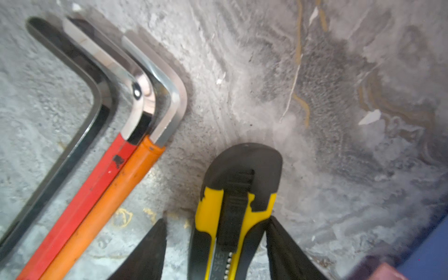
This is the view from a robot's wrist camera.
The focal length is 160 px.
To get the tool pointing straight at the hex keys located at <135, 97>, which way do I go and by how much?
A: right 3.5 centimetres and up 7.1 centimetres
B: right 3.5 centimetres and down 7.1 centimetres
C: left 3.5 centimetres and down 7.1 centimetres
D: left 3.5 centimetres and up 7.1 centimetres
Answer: D
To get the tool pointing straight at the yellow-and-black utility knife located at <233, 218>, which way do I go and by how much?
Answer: right 1.1 centimetres and up 1.8 centimetres
